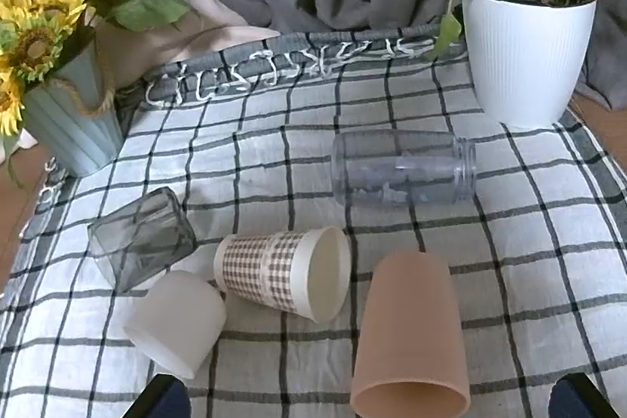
Input: To end up at the checked paper cup at column 287, row 271, should the ribbed white pot at column 529, row 62 be nudged left or right?
Output: left
Input: At a 2.4 centimetres opening, is the checked paper cup at column 287, row 271 too wide for the gripper fingers? (Y/N)
Output: Y
Input: If the gripper picked up the pale blue vase, would it bring it closer to the camera or farther from the camera to place it at the peach cup at column 412, row 341?
Output: closer
Input: When the ribbed white pot at column 529, row 62 is moved to the peach cup at column 412, row 341, does it go right or left in the photo?
Output: left
Input: In the displayed image, does the peach cup at column 412, row 341 lie down or up relative to the pale blue vase?
Output: down
Input: When the peach cup at column 412, row 341 is the comparison point, does the ribbed white pot at column 529, row 62 sit closer to the camera or farther from it?
Output: farther
Input: For a robot that picked up the frosted white cup at column 178, row 322, which way would it carry it to reach the ribbed white pot at column 529, row 62, left or right in the frame?
Output: right
